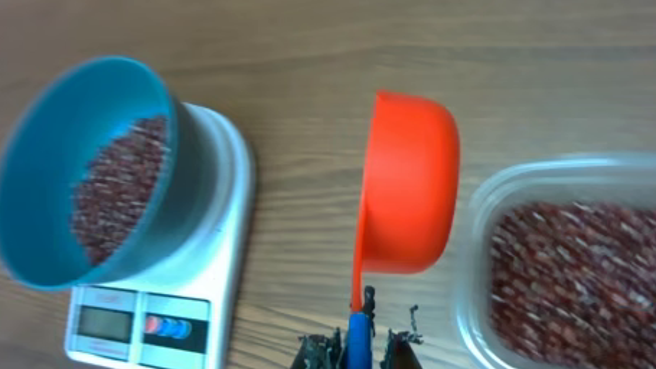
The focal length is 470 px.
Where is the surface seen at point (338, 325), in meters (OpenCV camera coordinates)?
(0.008, 0.099, 0.330)

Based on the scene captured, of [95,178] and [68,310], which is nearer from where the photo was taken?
[95,178]

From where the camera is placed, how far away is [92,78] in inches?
14.83

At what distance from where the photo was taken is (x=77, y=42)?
57.4cm

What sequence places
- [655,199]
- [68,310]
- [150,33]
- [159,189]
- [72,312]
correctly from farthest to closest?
[150,33] → [68,310] → [72,312] → [159,189] → [655,199]

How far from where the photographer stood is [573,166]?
0.734 ft

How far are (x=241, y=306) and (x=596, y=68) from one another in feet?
1.022

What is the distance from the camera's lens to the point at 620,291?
0.768 feet

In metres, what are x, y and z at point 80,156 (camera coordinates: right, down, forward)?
(-0.207, -0.023, 0.413)

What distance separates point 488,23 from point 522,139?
10.0 centimetres

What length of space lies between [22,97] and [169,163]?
39.7 centimetres

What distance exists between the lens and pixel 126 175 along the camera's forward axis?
1.257 ft

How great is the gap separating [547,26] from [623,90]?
74 millimetres

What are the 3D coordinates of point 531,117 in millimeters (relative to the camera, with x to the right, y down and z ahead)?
(142, -47, 315)

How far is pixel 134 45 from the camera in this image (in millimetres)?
526

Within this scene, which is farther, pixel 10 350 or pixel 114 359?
pixel 10 350

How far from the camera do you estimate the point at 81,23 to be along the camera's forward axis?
58.1 centimetres

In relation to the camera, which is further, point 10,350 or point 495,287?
point 10,350

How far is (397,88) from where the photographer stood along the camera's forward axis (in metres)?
0.368

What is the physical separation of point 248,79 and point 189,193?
6.01 inches

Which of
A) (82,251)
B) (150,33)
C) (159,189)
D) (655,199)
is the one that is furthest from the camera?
(150,33)

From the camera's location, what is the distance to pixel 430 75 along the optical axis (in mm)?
359

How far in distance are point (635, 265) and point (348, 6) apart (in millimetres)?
307
